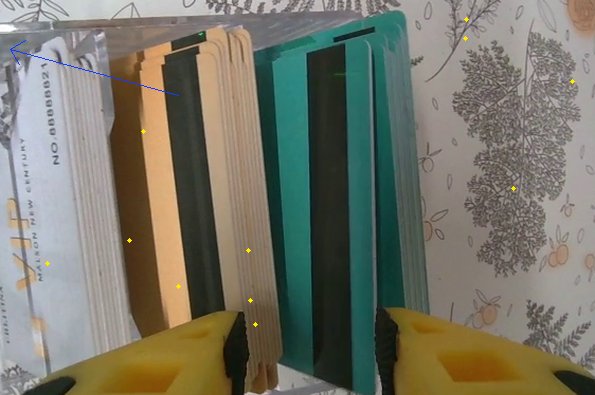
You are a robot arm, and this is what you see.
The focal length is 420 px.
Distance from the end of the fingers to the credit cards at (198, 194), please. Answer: 4.3 cm
